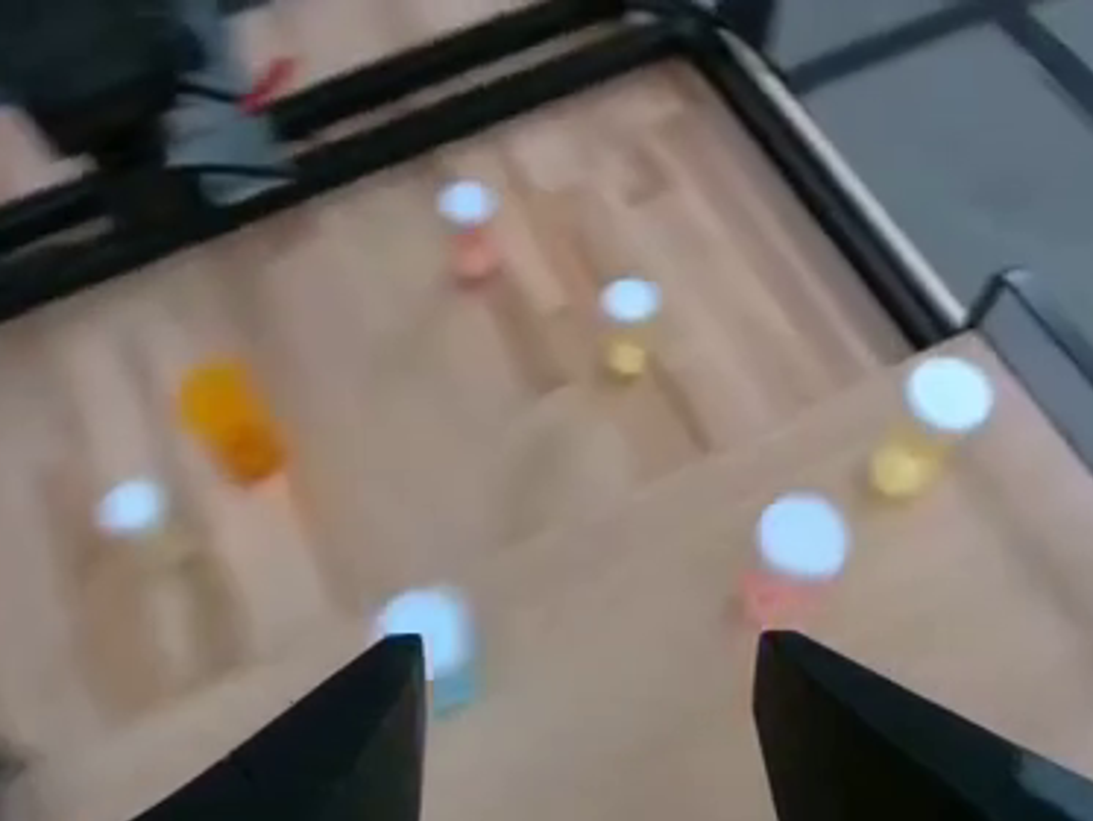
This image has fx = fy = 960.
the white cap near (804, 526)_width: 2.7 cm.
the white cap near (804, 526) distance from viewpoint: 28.8 cm.
